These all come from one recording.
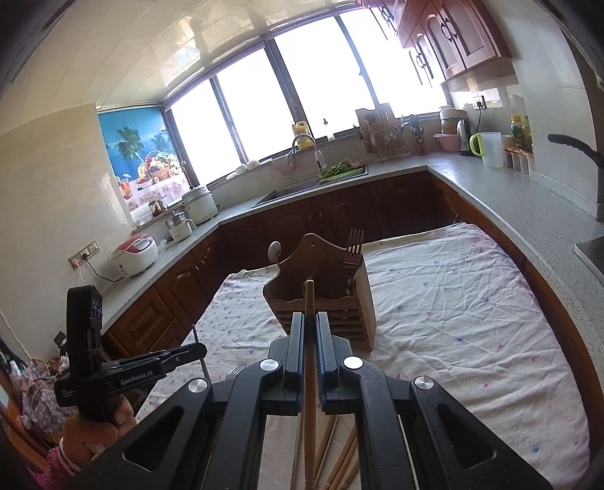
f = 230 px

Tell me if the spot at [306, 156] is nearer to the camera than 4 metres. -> yes
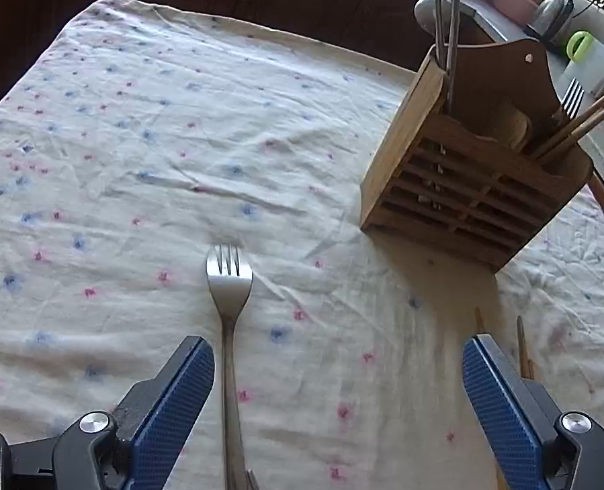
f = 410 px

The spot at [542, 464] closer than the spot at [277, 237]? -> yes
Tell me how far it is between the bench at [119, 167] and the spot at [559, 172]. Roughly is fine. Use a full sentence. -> The vector from the bench at [119, 167] to the spot at [559, 172] has a length of 0.3 metres.
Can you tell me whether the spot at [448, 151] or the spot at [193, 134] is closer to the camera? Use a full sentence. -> The nearer to the camera, of the spot at [448, 151] and the spot at [193, 134], is the spot at [448, 151].
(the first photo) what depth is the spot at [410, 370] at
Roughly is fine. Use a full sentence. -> The image puts the spot at [410, 370] at a depth of 0.3 metres.
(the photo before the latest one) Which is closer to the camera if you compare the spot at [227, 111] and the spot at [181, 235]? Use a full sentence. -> The spot at [227, 111] and the spot at [181, 235] differ in depth, and the closer of them is the spot at [181, 235].
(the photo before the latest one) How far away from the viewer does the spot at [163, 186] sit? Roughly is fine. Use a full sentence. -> The spot at [163, 186] appears at a camera distance of 1.9 metres.
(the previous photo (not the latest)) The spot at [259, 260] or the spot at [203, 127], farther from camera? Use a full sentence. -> Looking at the spot at [259, 260] and the spot at [203, 127], the one further back is the spot at [203, 127].
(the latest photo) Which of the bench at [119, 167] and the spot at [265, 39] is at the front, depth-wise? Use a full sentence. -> Of the bench at [119, 167] and the spot at [265, 39], nearest the camera position is the bench at [119, 167].
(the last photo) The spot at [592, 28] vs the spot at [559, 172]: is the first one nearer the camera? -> no
